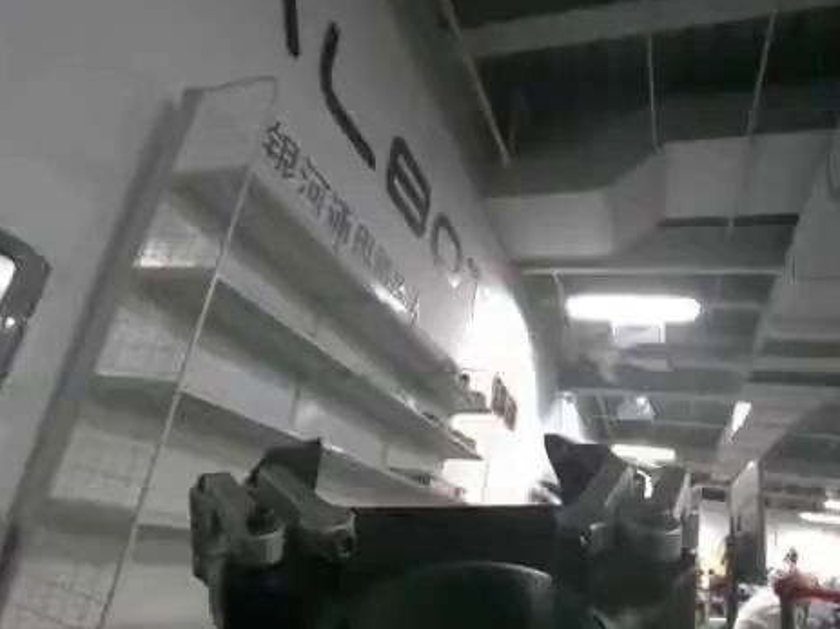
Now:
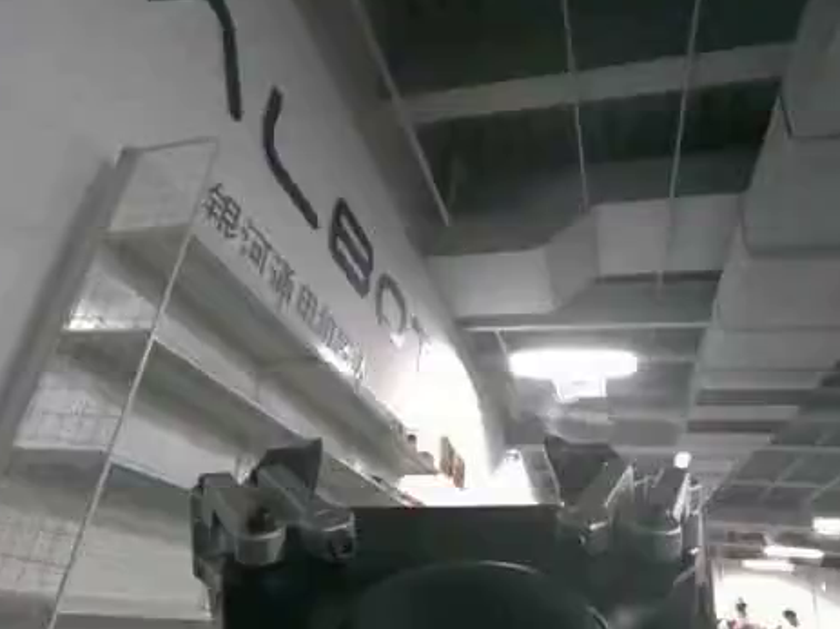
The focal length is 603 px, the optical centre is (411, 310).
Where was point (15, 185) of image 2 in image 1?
[87, 127]
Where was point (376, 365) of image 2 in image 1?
[431, 305]
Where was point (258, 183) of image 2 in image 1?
[317, 122]
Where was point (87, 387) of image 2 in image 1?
[158, 321]
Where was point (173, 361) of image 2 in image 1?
[235, 299]
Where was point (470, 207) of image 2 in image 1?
[531, 145]
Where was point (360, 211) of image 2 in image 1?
[417, 149]
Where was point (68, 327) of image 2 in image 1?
[138, 264]
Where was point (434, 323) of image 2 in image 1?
[490, 264]
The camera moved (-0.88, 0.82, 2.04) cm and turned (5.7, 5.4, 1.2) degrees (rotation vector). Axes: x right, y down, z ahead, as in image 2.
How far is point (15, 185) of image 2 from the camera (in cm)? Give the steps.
Same point in image 1: (87, 127)
Lens distortion: small
With the camera's turn undone = (87, 127) rotated by (-5.7, -5.4, -1.2) degrees = (16, 190)
Disparity in y = 190 - 185 = 5 px, too small to triangulate
Estimated depth: about 171.4 cm
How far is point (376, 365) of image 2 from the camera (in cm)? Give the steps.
Same point in image 1: (431, 305)
Lens distortion: small
With the camera's turn undone = (431, 305) rotated by (-5.7, -5.4, -1.2) degrees = (375, 365)
Disparity in x = 375 - 376 = -1 px, too small to triangulate
Estimated depth: about 446.1 cm
